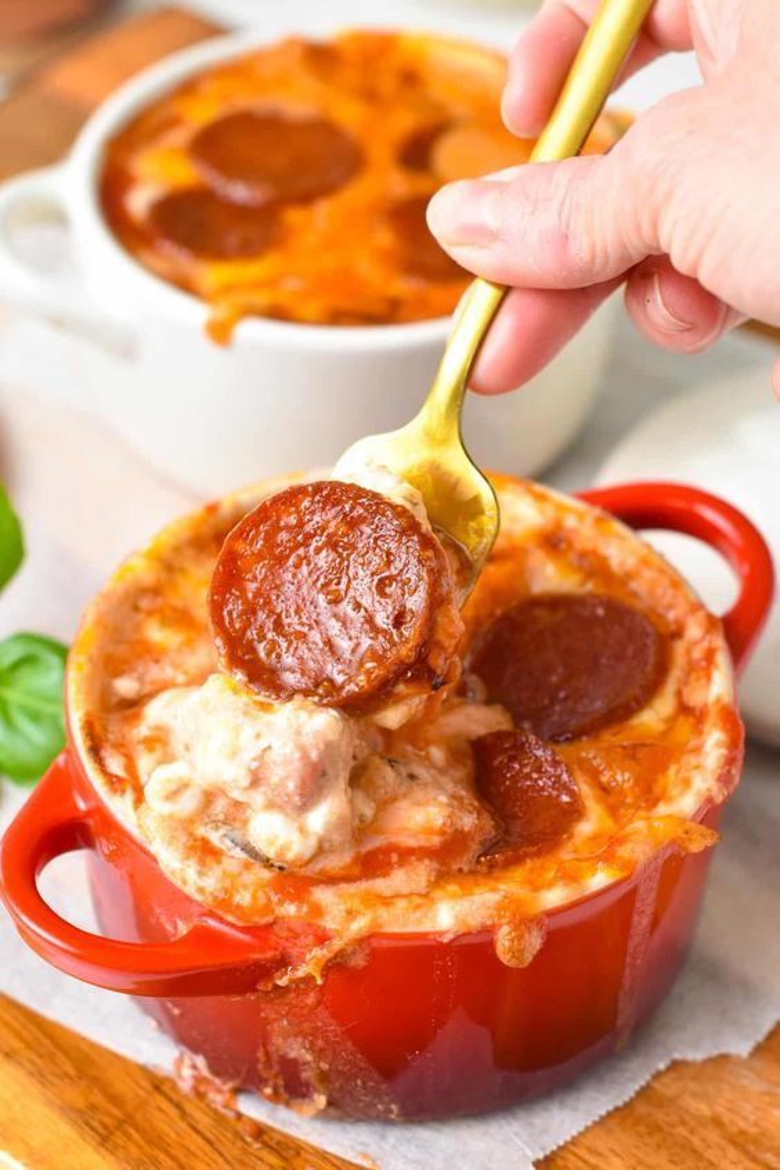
which nearer the pepperoni slice at pixel <335, 596> or point <354, 251> = the pepperoni slice at pixel <335, 596>
point <239, 725> z-depth = 34.7 cm
depth reading for point <383, 815> = 35.4 cm
Euclidean distance point <354, 251> to the pepperoni slice at pixel <335, 596> = 15.0 cm
depth reading for point <257, 580> = 35.7 cm
3D distance between point <383, 815> and point <257, 580> = 4.0 cm
